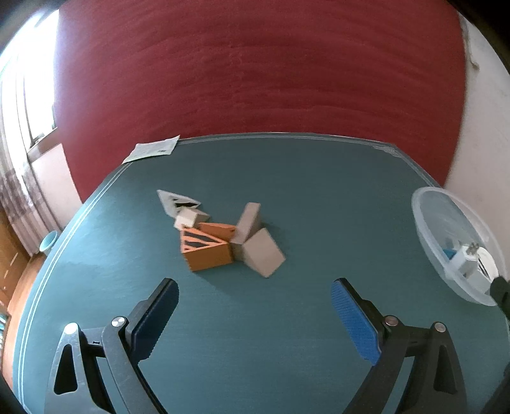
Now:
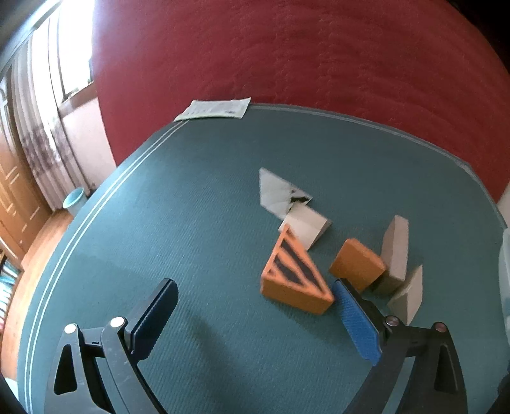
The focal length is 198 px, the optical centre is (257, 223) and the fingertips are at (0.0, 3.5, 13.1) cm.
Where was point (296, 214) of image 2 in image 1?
[182, 214]
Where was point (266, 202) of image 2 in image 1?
[167, 210]
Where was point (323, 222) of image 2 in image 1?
[195, 215]
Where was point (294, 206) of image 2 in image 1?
[181, 209]
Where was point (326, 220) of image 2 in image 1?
[198, 214]
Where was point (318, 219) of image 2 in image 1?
[193, 214]
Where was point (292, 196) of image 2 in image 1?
[176, 203]
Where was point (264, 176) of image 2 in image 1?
[160, 194]
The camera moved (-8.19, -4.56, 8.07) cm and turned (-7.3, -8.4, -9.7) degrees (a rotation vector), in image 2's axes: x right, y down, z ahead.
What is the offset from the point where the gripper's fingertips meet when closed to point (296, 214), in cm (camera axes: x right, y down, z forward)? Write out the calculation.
In image 1: (182, 214)
Lens distortion: too large to triangulate
Depth ≈ 15.2 cm
Right of the camera = (x - centre x) × depth / focal length = (296 - 257) × 15.2 / 198 = 3.0 cm
Down from the camera = (y - centre y) × depth / focal length = (214 - 223) × 15.2 / 198 = -0.7 cm
From the fingertips = (right, down, depth) - fingertips = (3.0, -0.7, 15.2) - (0.0, 3.5, 13.1) = (3.0, -4.2, 2.1) cm
Would closing now pinch that exact spot? no
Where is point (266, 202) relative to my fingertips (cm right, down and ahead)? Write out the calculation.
In image 1: (167, 210)
Lens distortion: too large to triangulate
Depth ≈ 16.9 cm
Right of the camera = (x - centre x) × depth / focal length = (266 - 257) × 16.9 / 198 = 0.8 cm
Down from the camera = (y - centre y) × depth / focal length = (202 - 223) × 16.9 / 198 = -1.8 cm
From the fingertips = (right, down, depth) - fingertips = (0.8, -1.8, 16.9) - (0.0, 3.5, 13.1) = (0.8, -5.3, 3.8) cm
Would closing now pinch that exact spot? no
